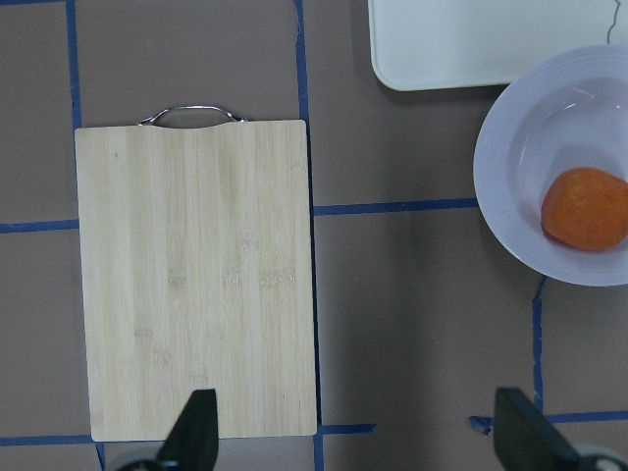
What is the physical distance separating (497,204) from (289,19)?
28.7cm

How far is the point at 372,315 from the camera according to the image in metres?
0.489

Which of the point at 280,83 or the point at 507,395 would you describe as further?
the point at 280,83

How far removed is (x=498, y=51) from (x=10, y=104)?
520 millimetres

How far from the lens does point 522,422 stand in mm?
125

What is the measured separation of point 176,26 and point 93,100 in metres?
0.117

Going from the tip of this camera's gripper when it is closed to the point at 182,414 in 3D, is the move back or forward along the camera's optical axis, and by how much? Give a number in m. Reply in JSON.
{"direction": "back", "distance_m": 0.030}

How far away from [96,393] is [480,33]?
0.557 metres

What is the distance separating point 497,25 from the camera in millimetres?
475

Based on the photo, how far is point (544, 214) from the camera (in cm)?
45.4

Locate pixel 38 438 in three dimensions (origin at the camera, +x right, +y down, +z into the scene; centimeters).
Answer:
(-30.5, 22.1, 49.7)

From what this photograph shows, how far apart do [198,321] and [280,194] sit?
0.523 ft

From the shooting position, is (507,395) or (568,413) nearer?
(507,395)

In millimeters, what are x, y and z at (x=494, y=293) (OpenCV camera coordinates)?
(190, 60, 486)

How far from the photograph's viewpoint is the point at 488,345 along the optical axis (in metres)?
0.488

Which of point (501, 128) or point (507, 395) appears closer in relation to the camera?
point (507, 395)

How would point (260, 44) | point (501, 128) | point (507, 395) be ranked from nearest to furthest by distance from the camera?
point (507, 395), point (501, 128), point (260, 44)

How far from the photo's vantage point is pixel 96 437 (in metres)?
0.488

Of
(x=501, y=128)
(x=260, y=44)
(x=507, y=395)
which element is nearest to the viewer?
(x=507, y=395)

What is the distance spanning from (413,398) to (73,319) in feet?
1.239

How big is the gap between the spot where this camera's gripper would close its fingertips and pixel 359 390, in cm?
35.0

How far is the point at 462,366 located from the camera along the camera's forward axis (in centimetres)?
49.0

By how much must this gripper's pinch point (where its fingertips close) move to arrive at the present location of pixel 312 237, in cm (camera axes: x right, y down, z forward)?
(-1.7, -5.7, 32.5)

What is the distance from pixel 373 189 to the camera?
1.584ft

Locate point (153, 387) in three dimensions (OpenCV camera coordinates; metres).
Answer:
(-0.174, 0.160, 0.485)

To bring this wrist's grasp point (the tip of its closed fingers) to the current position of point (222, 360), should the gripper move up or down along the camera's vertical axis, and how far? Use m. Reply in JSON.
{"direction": "down", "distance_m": 0.073}

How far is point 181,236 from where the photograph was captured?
1.571 ft
